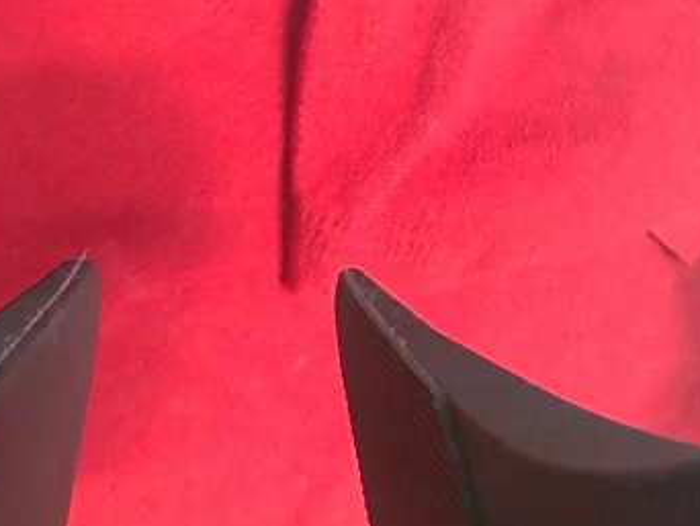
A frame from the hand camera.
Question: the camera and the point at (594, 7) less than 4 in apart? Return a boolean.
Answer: false

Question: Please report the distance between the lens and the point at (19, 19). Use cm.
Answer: about 13.5 cm

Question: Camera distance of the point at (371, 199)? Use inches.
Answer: about 7.6 in

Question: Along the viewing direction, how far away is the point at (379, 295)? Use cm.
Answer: about 12.9 cm

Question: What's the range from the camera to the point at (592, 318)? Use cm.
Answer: about 26.5 cm

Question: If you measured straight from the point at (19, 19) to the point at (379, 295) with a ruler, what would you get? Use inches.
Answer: about 3.2 in

